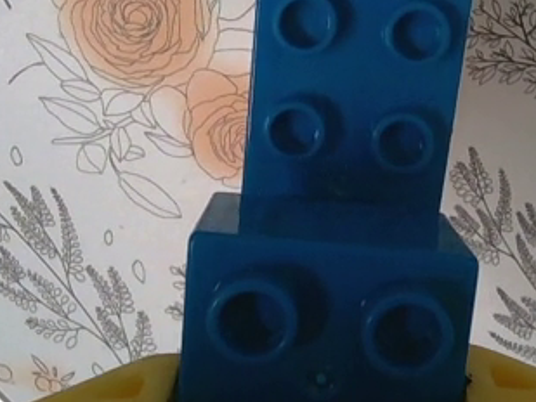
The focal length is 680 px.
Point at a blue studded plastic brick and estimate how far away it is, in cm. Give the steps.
Position in the image: (356, 49)
Endpoints: (252, 79), (454, 96)
Size in the image = sqrt((454 - 252)**2 + (96 - 79)**2) = 203 px
Real size ~ 2.8 cm
Depth = focal length * real size / size in the image = 680 * 2.8 / 203 = 9.4 cm
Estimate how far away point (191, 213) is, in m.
0.19
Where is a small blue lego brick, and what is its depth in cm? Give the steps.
Position in the image: (321, 392)
Endpoints: (182, 341), (463, 371)
Size in the image = sqrt((463 - 182)**2 + (371 - 341)**2) = 283 px
Real size ~ 3.3 cm
Depth = focal length * real size / size in the image = 680 * 3.3 / 283 = 7.9 cm
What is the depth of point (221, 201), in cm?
9.2
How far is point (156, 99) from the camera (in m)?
0.18
